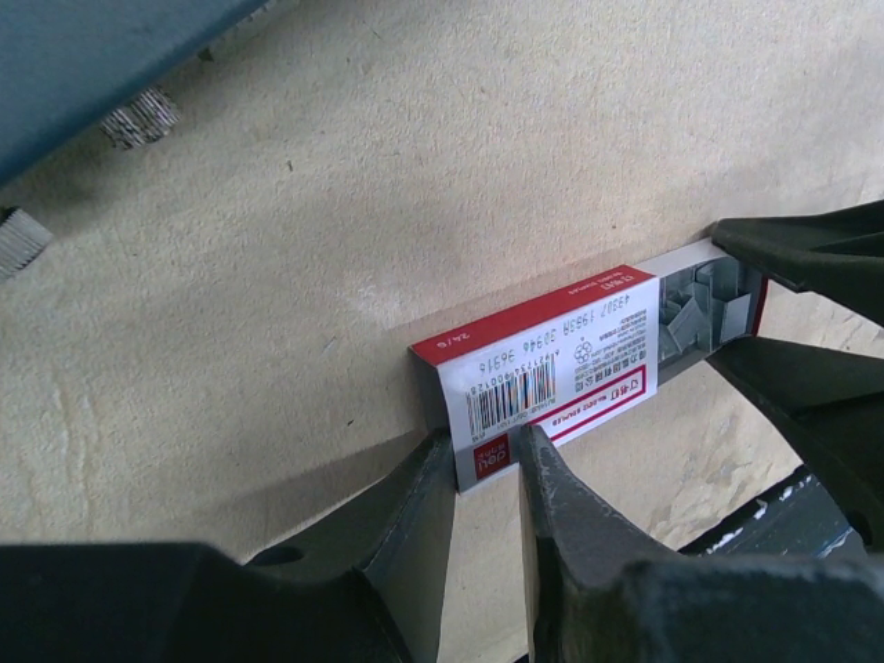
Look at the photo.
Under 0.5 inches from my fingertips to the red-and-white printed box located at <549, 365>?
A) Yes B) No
B
